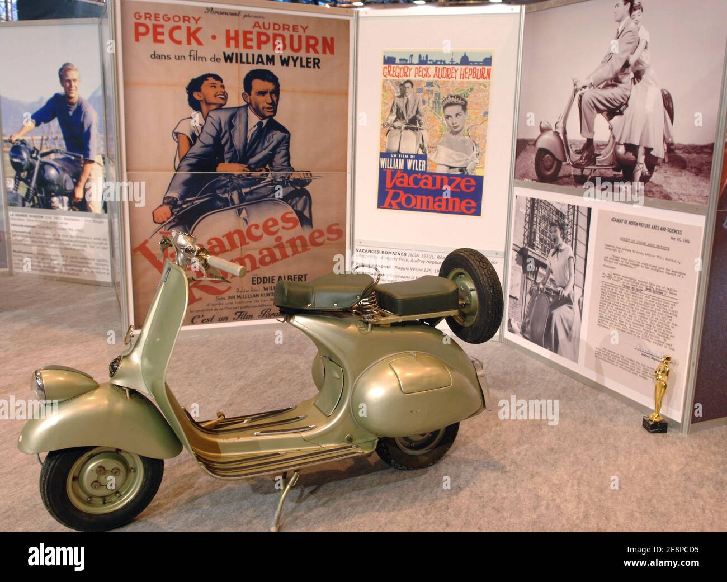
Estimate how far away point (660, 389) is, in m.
3.418
